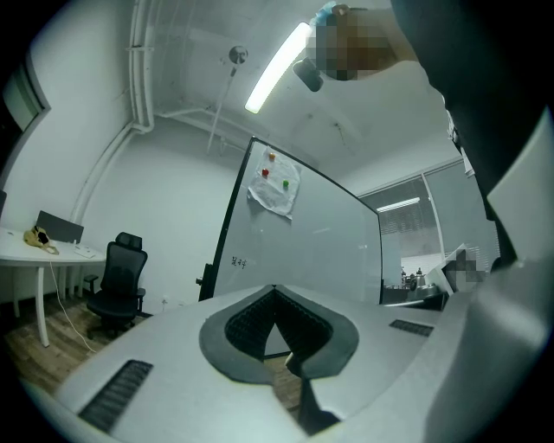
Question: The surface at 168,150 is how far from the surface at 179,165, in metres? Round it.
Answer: 0.4 m.

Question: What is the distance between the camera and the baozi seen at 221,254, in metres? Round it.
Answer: I'd need a view that shows the baozi, and this one doesn't.

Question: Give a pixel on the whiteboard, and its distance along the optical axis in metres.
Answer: 312,247, 0.5 m

